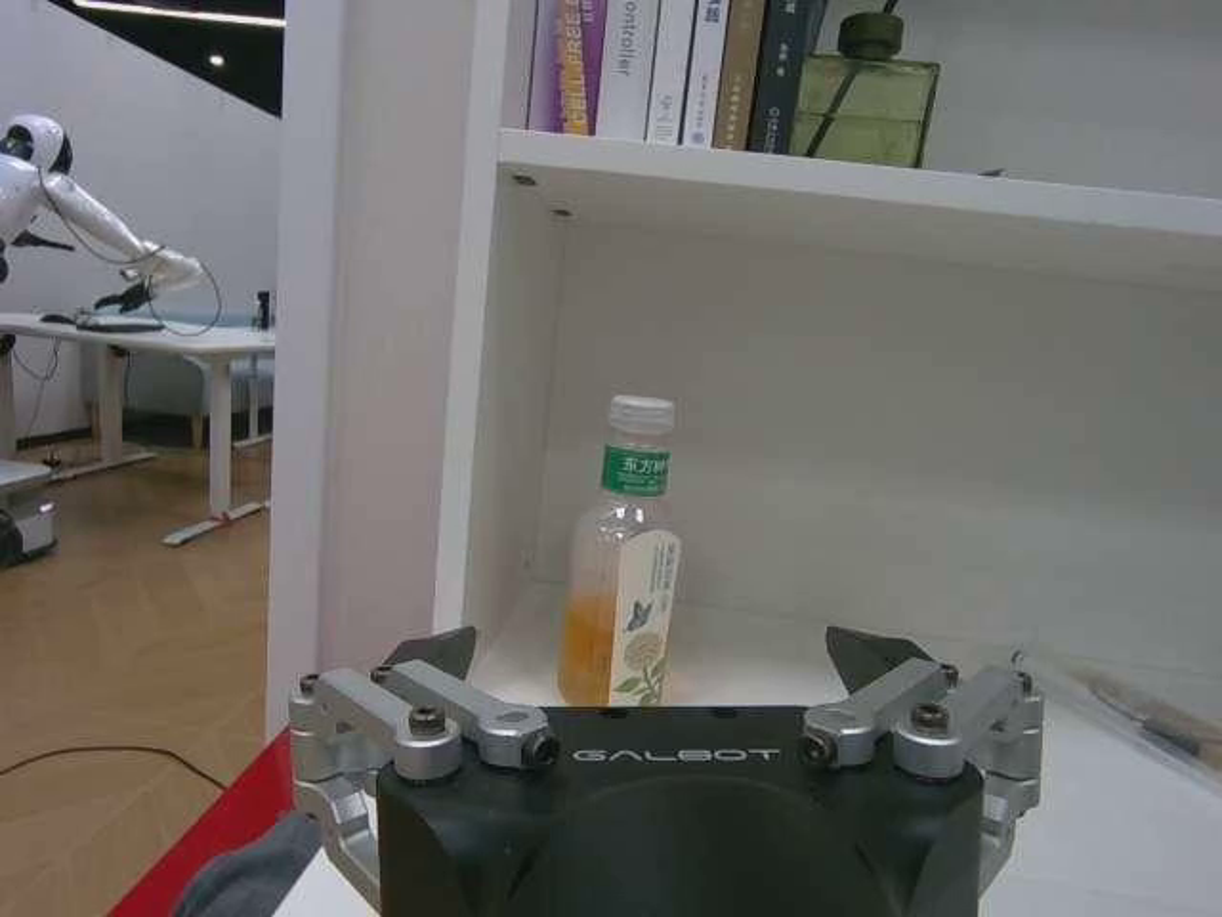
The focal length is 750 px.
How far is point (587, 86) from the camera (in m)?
0.457
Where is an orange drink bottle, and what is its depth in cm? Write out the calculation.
Position in the image: (625, 575)
Opposite edges: (571, 547), (679, 560)
Span in the image = √((679 − 571)² + (560 − 547)²) = 109 px
Physical span ≈ 6.8 cm
Distance = focal length × physical span / span in the image = 750 × 6.8 / 109 = 46.8 cm
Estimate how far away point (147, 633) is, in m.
2.076
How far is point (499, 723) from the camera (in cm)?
12.2
